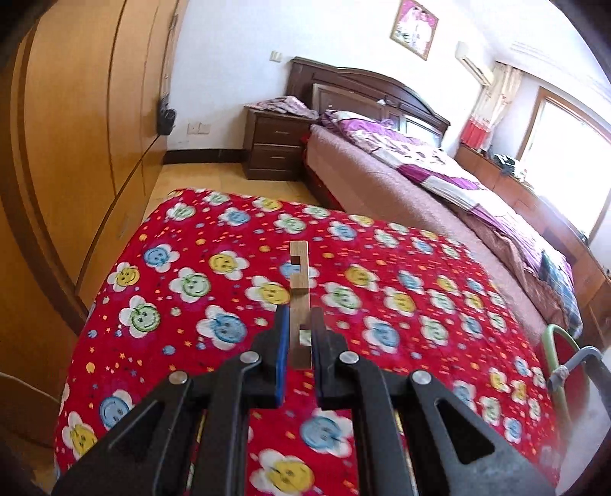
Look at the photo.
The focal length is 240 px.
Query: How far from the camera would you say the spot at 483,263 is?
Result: 62 centimeters
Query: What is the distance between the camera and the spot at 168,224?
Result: 25 centimeters
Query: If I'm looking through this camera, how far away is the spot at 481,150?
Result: 237 centimeters
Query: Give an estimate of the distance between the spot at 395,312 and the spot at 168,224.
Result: 28 centimeters
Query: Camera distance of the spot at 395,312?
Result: 23 centimeters
